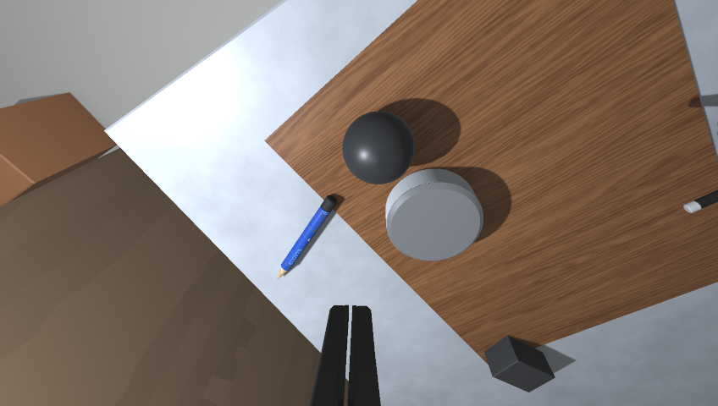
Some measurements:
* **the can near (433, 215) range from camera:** 26.0 cm
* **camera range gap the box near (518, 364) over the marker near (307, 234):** 5.6 cm
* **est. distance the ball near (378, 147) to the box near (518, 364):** 33.0 cm
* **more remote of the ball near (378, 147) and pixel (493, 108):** pixel (493, 108)
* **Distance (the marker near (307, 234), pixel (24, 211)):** 43.4 cm
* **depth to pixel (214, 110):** 26.1 cm
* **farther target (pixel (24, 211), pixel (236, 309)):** pixel (236, 309)
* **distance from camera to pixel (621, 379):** 42.9 cm
